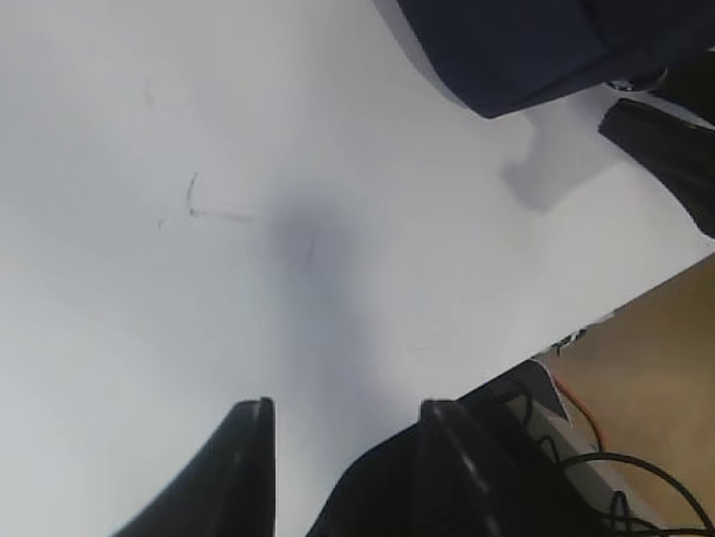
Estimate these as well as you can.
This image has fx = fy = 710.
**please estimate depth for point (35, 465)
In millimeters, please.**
338 mm

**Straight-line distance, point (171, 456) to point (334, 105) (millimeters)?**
199 mm

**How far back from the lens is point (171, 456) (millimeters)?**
356 mm

